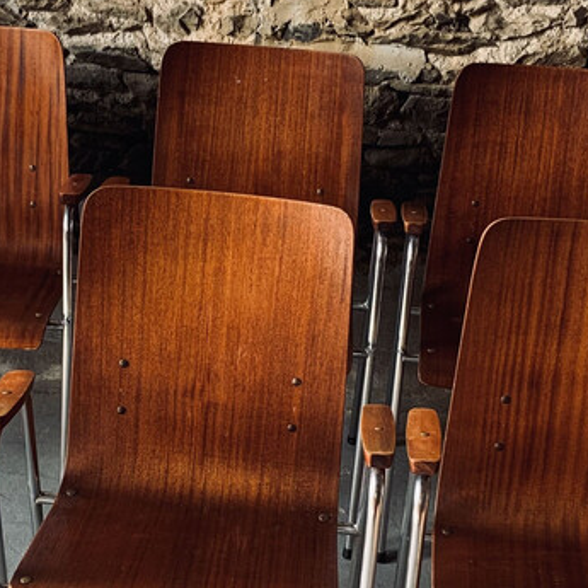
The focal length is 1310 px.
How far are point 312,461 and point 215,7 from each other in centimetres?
153

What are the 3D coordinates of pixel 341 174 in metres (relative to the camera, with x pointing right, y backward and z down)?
(0.10, -2.96, -0.26)

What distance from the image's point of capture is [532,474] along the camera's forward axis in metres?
2.14

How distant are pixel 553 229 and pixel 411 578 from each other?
1.97 ft

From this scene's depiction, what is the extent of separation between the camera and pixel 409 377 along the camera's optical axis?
3.59m

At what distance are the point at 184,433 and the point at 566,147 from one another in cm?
123

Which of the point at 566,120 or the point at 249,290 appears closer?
the point at 249,290

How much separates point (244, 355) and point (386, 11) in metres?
1.45

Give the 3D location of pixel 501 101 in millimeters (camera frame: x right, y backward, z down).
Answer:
(449, -2940, -414)

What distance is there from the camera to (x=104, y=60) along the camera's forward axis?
333cm

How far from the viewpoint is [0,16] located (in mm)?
3299

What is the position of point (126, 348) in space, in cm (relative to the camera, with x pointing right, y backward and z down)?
(-27, -214, 9)

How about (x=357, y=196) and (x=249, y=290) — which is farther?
(x=357, y=196)

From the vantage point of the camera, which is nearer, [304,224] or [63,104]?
[304,224]

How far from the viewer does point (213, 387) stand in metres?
2.14

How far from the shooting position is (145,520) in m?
2.07

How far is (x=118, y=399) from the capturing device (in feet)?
7.05

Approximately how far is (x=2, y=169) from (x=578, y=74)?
129 centimetres

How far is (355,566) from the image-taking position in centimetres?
225

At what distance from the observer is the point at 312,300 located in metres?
2.10

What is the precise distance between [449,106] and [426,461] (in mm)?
1635
